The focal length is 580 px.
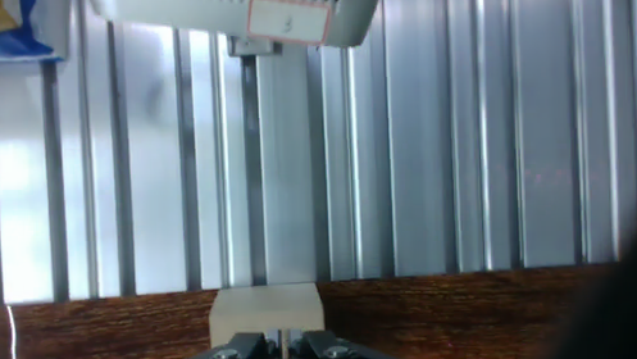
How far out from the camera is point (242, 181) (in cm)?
35.5

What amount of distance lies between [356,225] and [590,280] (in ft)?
0.487

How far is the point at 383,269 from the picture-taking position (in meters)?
0.362

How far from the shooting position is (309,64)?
355 mm

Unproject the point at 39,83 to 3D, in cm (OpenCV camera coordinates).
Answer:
(-16.8, -5.8, 34.4)

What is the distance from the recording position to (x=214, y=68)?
0.351 m

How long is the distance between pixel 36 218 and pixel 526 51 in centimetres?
31.6

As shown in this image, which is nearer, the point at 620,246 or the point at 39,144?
the point at 39,144

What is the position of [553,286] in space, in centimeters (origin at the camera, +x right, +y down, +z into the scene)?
(14.5, 6.6, 36.6)

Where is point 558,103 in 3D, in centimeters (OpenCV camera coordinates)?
(14.8, -4.7, 36.6)

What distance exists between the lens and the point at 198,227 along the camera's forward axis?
1.160 ft

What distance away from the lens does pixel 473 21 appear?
0.362 metres

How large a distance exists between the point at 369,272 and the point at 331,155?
7.6cm

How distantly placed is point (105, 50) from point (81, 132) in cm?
5.2

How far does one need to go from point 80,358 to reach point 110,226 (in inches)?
3.23

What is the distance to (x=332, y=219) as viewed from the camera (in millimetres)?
359

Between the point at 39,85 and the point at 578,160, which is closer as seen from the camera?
the point at 39,85

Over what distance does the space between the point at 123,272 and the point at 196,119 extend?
104mm

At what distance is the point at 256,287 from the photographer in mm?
354

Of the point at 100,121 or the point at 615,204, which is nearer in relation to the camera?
the point at 100,121

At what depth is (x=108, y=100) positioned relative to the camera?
13.66 inches
